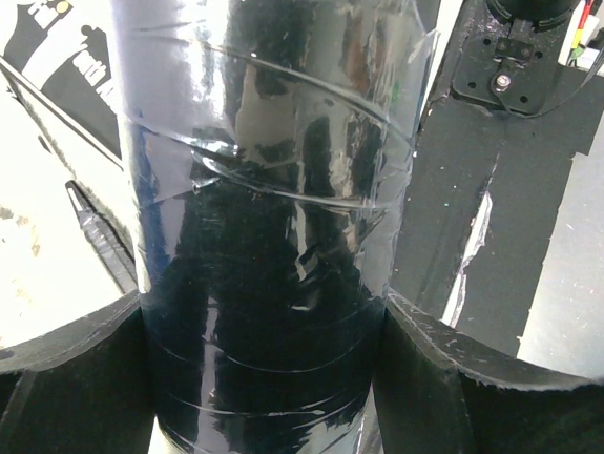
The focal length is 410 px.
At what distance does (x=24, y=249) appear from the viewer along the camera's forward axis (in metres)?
0.35

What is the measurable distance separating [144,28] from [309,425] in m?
0.09

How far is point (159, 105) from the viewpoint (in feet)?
0.24

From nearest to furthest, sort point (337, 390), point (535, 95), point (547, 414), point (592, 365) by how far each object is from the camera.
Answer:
point (547, 414) < point (337, 390) < point (592, 365) < point (535, 95)

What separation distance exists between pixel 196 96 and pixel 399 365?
7.7cm

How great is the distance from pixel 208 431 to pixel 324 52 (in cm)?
9.0

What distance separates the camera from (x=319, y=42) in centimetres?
6.8

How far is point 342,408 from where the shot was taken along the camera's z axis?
10.5cm

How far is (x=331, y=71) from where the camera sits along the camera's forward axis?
0.231ft

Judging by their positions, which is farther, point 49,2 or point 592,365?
point 49,2

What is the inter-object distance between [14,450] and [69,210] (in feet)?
1.11

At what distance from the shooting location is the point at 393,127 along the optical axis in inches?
3.25

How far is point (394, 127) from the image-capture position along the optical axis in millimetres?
83

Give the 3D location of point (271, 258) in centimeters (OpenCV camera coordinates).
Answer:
(-0.6, 0.6, 8.1)

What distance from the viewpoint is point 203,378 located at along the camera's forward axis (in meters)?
0.09

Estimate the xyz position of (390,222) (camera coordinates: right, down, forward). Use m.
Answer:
(0.020, -0.001, 0.094)

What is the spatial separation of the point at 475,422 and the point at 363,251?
1.56 inches

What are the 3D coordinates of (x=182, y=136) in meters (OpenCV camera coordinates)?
(-0.022, -0.016, 0.074)

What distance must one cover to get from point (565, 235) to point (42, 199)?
431 millimetres

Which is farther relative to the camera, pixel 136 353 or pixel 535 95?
pixel 535 95

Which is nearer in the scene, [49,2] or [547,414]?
[547,414]

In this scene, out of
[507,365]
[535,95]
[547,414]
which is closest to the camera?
[547,414]

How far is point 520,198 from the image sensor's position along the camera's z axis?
31.3cm
